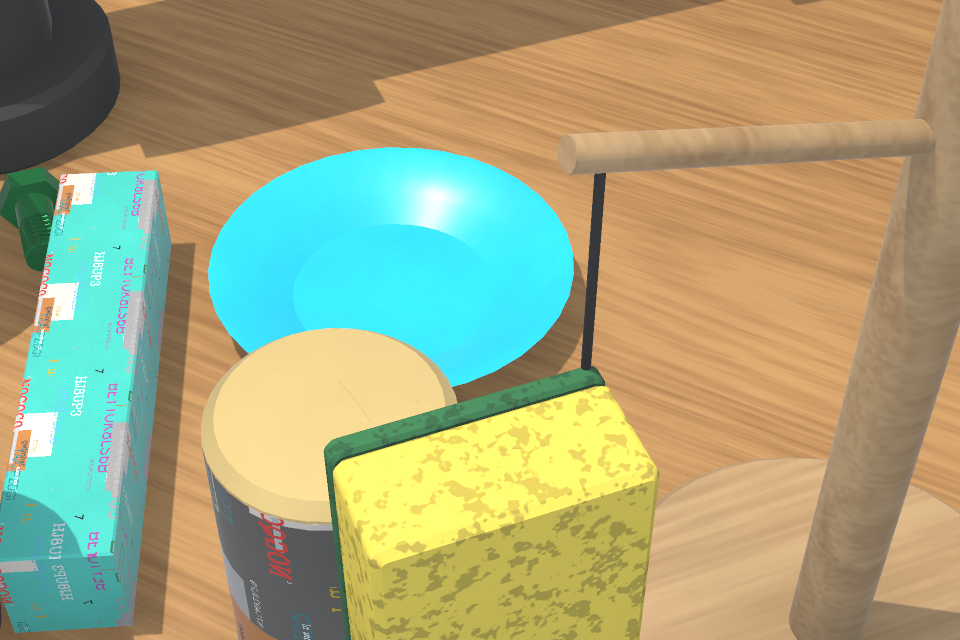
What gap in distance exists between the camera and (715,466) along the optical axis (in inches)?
22.32

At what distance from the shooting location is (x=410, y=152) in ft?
2.183

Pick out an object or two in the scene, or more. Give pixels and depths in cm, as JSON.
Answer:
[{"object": "box", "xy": [87, 409], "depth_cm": 53.1}, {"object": "bolt", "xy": [31, 210], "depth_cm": 63.7}]

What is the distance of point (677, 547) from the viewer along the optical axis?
1.717 feet

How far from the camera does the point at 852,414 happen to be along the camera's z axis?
1.386ft

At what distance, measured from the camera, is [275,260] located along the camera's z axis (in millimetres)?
632

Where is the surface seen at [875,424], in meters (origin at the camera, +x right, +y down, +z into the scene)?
(0.107, 0.028, 0.417)

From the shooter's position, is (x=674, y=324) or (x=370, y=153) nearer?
(x=674, y=324)

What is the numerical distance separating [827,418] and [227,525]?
0.251 meters

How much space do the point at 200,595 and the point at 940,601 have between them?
0.248 metres

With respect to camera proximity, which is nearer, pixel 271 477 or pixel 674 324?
pixel 271 477

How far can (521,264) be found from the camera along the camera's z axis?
0.628 meters

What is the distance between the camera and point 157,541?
542 mm

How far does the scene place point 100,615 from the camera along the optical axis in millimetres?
511

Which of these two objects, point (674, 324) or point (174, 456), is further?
point (674, 324)

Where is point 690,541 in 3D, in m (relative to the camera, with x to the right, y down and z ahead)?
(0.072, 0.076, 0.525)

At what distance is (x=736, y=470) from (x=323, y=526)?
0.187 meters

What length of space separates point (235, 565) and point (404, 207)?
24.2cm
